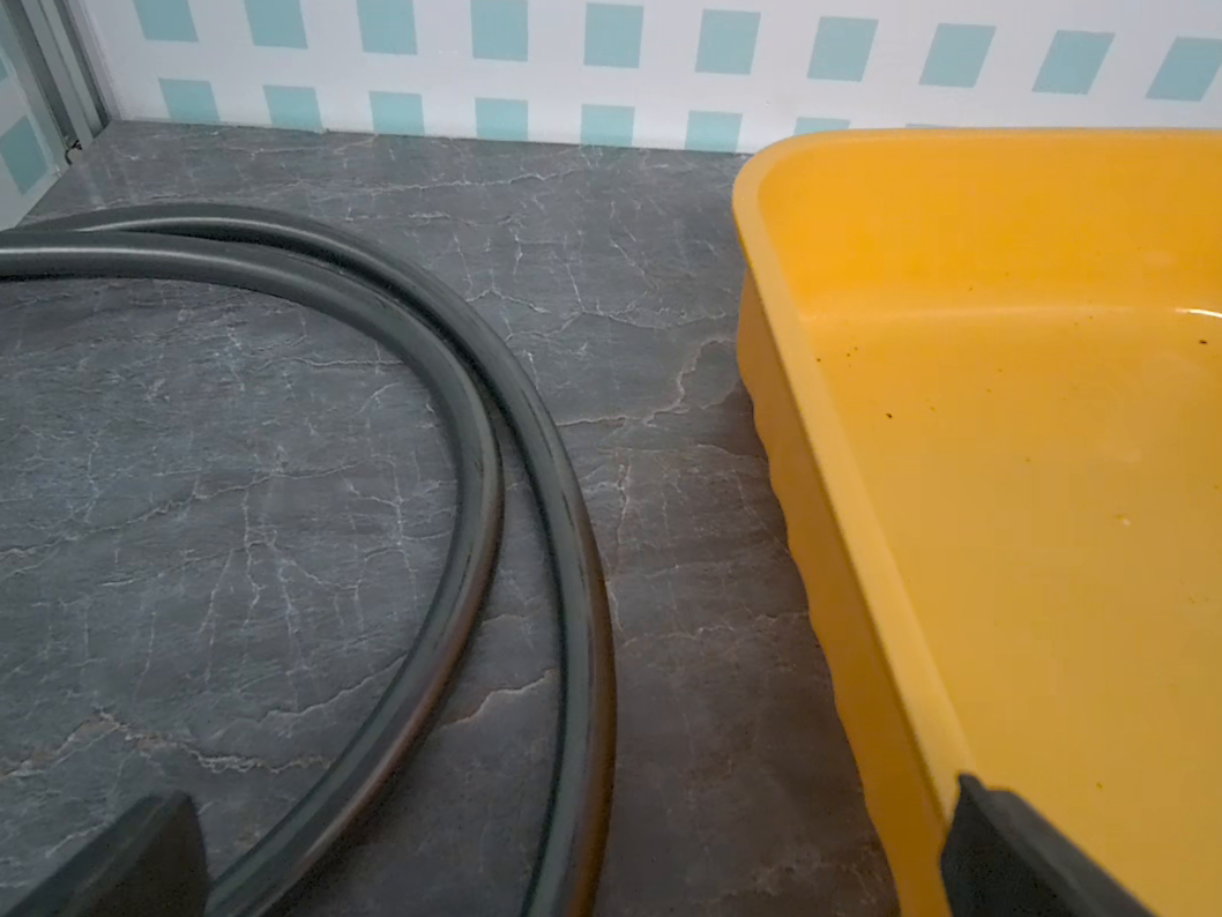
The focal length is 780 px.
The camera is 195 millimeters above the tabletop.
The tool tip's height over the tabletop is 92 millimeters.
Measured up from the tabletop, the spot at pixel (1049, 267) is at 24 millimeters.
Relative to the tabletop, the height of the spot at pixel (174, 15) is 35 millimeters.
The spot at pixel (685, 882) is 0 millimeters above the tabletop.
